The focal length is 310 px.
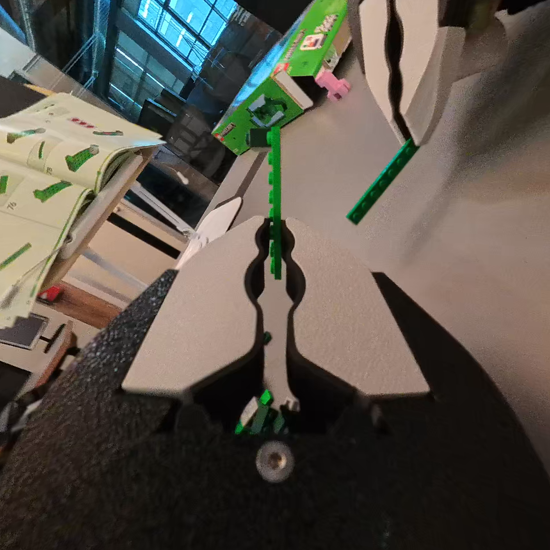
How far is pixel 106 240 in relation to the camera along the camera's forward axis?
11.581ft

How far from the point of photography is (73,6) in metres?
3.98

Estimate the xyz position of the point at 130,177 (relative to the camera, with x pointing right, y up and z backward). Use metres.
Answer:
(-0.223, 0.155, -0.465)

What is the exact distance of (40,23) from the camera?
11.689ft

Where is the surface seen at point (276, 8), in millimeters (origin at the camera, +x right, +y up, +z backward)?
(5, 1125, -1191)

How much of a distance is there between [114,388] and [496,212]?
0.17m

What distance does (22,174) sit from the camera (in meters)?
0.36

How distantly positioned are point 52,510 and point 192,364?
0.03m

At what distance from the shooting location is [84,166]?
392mm

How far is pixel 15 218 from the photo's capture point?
34.3cm

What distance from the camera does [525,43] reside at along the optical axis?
0.18 meters

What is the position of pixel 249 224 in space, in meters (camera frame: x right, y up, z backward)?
(-0.010, 0.020, -0.117)

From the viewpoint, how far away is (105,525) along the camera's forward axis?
0.153ft

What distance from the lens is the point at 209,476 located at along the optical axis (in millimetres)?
51
